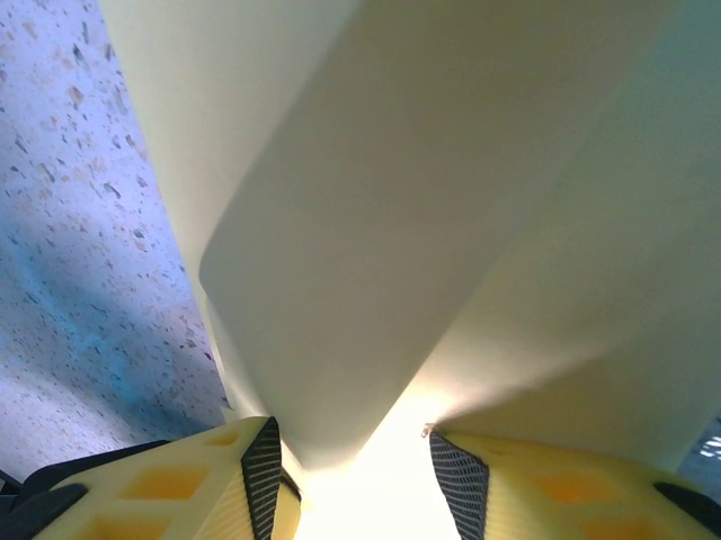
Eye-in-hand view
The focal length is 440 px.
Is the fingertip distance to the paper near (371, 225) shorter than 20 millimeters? No
